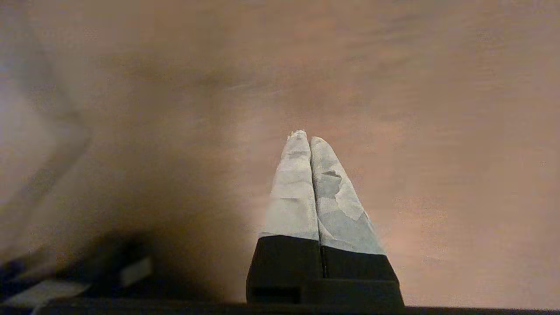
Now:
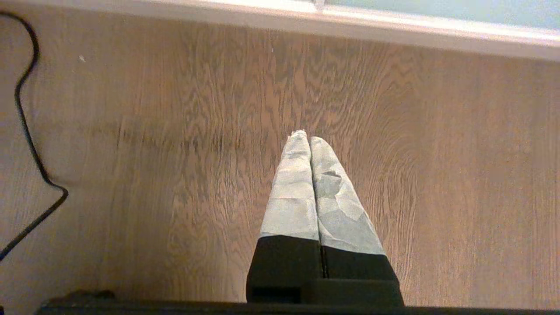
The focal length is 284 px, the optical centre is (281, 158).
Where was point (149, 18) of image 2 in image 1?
out of view
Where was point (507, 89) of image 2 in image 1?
out of view
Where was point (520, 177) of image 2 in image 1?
out of view
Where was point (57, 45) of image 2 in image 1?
out of view
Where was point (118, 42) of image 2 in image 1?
out of view
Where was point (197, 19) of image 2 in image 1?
out of view
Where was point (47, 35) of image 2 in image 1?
out of view
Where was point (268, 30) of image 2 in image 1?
out of view
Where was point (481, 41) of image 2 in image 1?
out of view
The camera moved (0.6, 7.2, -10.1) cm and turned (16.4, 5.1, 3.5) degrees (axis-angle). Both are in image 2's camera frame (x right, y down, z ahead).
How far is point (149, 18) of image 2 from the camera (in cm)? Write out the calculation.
In image 1: out of view, so can't triangulate
Depth ~ 61.3 cm
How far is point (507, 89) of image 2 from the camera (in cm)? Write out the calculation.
In image 1: out of view, so can't triangulate
Depth ~ 64.3 cm
